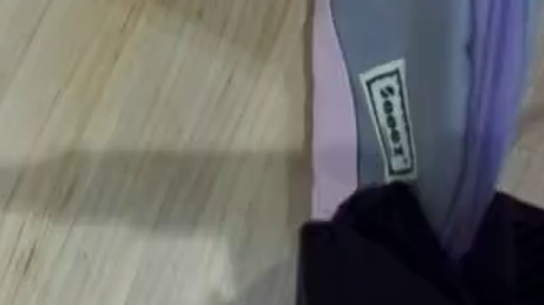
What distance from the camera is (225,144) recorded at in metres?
0.254

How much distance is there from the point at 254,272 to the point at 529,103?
0.143 metres

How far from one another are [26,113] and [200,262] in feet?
0.302

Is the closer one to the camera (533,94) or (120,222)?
(120,222)

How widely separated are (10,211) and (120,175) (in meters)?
0.044

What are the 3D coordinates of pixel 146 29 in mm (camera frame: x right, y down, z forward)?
(-52, -52, 258)

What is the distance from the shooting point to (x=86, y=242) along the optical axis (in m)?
0.243

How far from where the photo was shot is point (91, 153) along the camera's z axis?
249 mm

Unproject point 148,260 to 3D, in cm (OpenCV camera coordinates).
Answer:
(-4.9, 4.3, 24.4)

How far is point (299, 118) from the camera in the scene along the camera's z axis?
0.259 metres

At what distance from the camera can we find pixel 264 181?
25.3 cm

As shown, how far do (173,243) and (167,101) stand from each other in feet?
0.192

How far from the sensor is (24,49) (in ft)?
0.827

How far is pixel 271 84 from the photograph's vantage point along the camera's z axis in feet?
0.852

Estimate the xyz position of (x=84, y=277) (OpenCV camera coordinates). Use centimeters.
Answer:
(-7.3, 4.9, 24.1)

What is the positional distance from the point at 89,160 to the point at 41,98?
0.032 metres

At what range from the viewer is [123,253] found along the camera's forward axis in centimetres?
24.4

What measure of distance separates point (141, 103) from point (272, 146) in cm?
5.7

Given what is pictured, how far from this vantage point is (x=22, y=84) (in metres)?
0.250
